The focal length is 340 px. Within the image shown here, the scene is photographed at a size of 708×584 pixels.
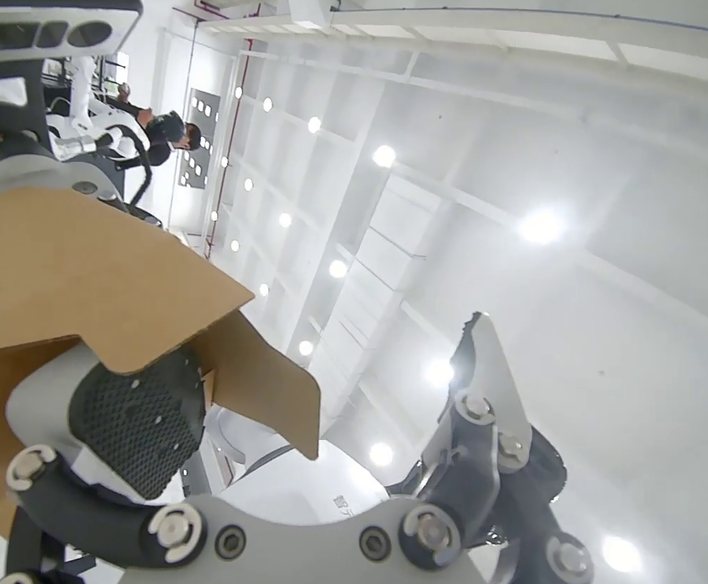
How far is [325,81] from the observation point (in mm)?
6508

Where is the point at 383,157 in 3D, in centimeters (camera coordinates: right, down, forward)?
(47.7, -220.9, 578.7)

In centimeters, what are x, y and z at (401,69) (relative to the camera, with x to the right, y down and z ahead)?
(75.9, -354.7, 559.3)

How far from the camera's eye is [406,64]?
18.280 ft

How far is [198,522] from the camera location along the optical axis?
0.05 m

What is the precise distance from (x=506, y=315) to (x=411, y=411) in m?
2.06

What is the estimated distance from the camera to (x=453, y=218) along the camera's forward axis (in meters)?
5.10

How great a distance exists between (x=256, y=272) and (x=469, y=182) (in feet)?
16.52

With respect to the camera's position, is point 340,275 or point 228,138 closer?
point 340,275

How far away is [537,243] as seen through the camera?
4.35m

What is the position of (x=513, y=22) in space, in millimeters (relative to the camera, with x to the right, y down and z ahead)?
(1720, -2910, 3851)

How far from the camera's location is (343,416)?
6.35m

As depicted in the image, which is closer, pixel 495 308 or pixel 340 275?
pixel 495 308

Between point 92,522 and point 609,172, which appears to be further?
point 609,172

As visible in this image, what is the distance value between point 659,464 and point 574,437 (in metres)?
0.76

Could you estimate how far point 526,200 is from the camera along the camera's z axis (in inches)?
173.39

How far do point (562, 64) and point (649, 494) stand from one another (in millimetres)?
4568

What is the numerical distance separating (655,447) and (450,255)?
3058mm

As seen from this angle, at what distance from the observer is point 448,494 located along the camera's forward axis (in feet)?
0.23

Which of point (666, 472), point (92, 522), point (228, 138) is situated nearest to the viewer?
point (92, 522)

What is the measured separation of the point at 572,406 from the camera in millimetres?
3970

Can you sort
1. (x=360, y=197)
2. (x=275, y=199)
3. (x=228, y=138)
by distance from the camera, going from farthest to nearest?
(x=228, y=138)
(x=275, y=199)
(x=360, y=197)

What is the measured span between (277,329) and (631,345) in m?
5.98
